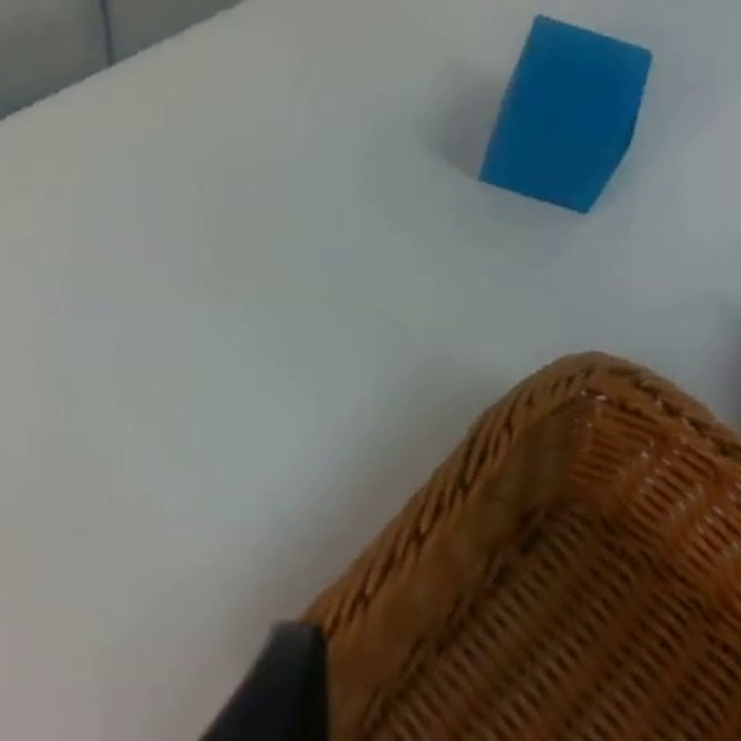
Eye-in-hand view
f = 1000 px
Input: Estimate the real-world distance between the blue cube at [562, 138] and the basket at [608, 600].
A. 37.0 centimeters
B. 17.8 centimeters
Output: B
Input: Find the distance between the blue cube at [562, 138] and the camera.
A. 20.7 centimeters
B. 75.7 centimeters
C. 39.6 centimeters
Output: C
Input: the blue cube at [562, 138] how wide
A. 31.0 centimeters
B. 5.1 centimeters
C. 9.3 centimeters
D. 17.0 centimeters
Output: B
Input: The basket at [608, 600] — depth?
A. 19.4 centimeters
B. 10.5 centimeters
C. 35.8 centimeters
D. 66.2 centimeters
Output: C
